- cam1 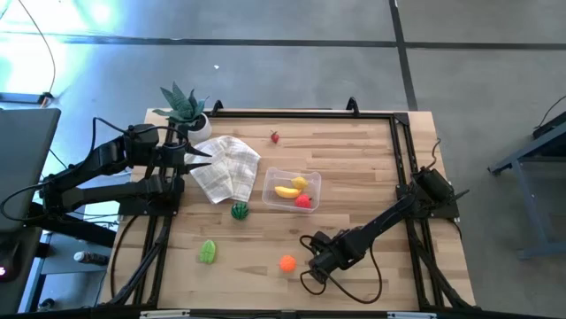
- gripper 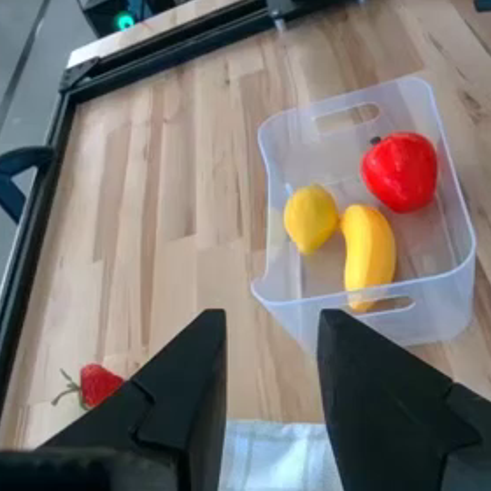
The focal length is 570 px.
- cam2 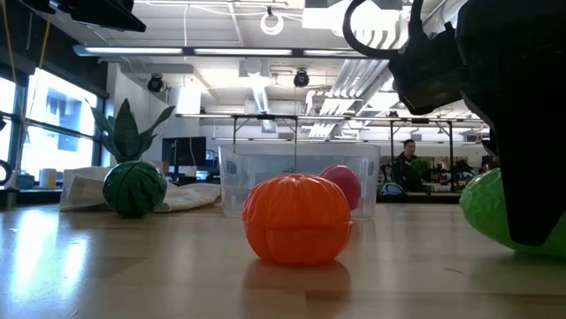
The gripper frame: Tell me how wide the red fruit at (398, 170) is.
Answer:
5.9 cm
